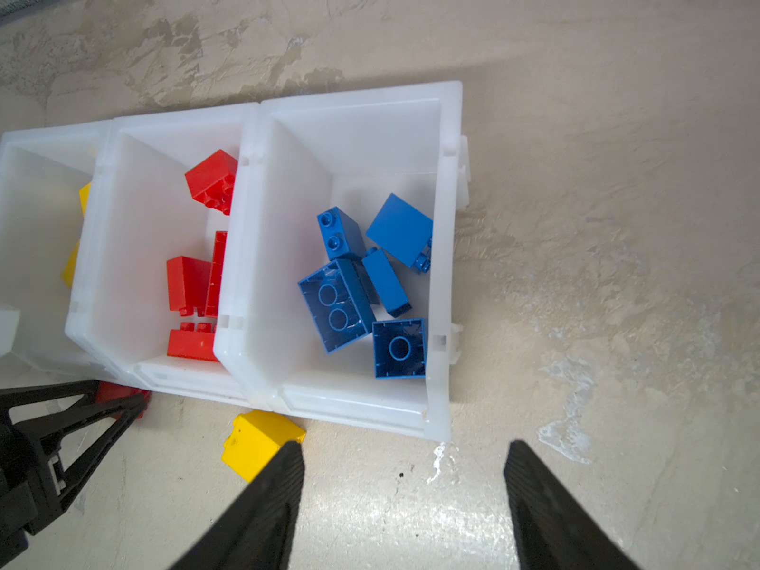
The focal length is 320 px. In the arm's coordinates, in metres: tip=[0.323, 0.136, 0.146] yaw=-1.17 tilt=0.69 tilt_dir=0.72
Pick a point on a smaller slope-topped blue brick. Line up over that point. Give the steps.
Smaller slope-topped blue brick: at (341, 234)
Spot straight below the gripper: (443, 415)
Gap right in the image: about -0.067 m
Gap up in the image: about 0.100 m
Image right, in the arm's axes = (cos(yaw), sin(yaw)) = (cos(-1.17), sin(-1.17)) = (0.390, -0.921)
Image up, in the arm's axes = (-sin(yaw), cos(yaw)) = (0.921, 0.390)
Move = gap right * image right + gap up * image up = -0.067 * (0.390, -0.921) + 0.100 * (0.921, 0.390) = (0.066, 0.101) m
Goal = tip + move = (0.323, 0.136) + (0.066, 0.101) = (0.389, 0.237) m
Distance to move = sqrt(0.066^2 + 0.101^2) = 0.121 m
Lined up already (within 0.02 m)? 0.121 >= 0.02, so no
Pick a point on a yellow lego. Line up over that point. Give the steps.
Yellow lego: at (262, 430)
Spot straight below the gripper: (443, 415)
Gap right in the image: about -0.130 m
Gap up in the image: about -0.021 m
Image right, in the arm's axes = (cos(yaw), sin(yaw)) = (cos(-1.17), sin(-1.17)) = (0.390, -0.921)
Image up, in the arm's axes = (-sin(yaw), cos(yaw)) = (0.921, 0.390)
Move = gap right * image right + gap up * image up = -0.130 * (0.390, -0.921) + (-0.021) * (0.921, 0.390) = (-0.070, 0.112) m
Goal = tip + move = (0.323, 0.136) + (-0.070, 0.112) = (0.253, 0.248) m
Distance to move = sqrt((-0.070)^2 + 0.112^2) = 0.132 m
Lined up already (within 0.02 m)? 0.132 >= 0.02, so no
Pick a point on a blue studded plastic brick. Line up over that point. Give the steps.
Blue studded plastic brick: at (402, 226)
Spot straight below the gripper: (443, 415)
Gap right in the image: about -0.028 m
Gap up in the image: about 0.104 m
Image right, in the arm's axes = (cos(yaw), sin(yaw)) = (cos(-1.17), sin(-1.17)) = (0.390, -0.921)
Image up, in the arm's axes = (-sin(yaw), cos(yaw)) = (0.921, 0.390)
Move = gap right * image right + gap up * image up = -0.028 * (0.390, -0.921) + 0.104 * (0.921, 0.390) = (0.085, 0.066) m
Goal = tip + move = (0.323, 0.136) + (0.085, 0.066) = (0.408, 0.202) m
Distance to move = sqrt(0.085^2 + 0.066^2) = 0.108 m
Lined up already (within 0.02 m)? 0.108 >= 0.02, so no
